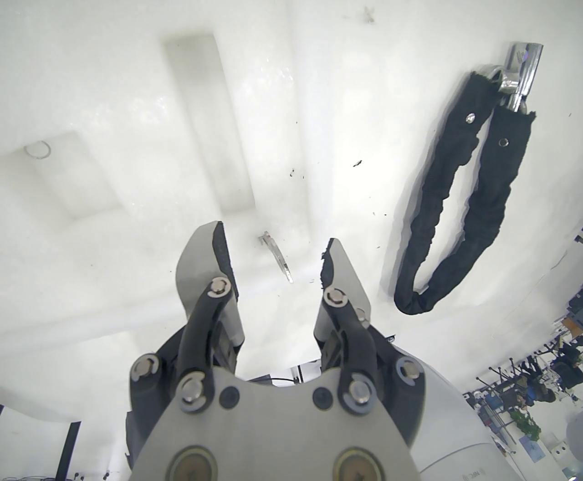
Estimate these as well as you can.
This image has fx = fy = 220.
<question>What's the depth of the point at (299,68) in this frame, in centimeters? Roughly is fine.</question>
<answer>Looks like 11 cm.</answer>
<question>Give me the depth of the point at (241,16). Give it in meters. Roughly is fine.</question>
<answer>About 0.09 m from the camera.</answer>
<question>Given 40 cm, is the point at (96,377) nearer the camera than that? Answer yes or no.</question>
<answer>yes</answer>
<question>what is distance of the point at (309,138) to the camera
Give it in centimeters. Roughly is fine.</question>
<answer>Close to 13 cm.</answer>
